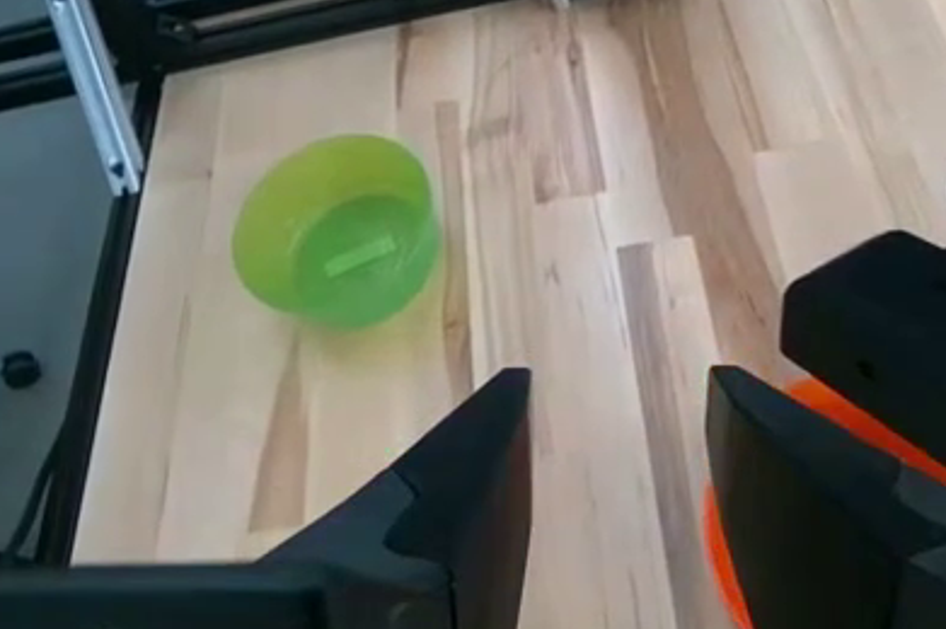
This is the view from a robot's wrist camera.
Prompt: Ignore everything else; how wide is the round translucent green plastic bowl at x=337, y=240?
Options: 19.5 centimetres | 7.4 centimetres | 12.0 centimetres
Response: 12.0 centimetres

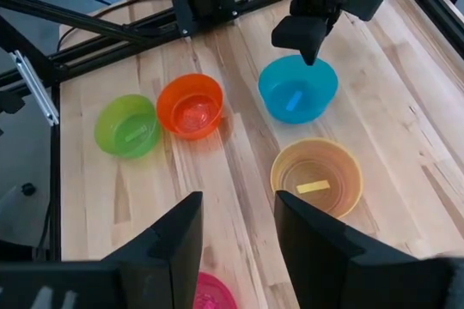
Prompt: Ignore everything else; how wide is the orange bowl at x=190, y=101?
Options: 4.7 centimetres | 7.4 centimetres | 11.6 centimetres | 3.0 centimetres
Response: 11.6 centimetres

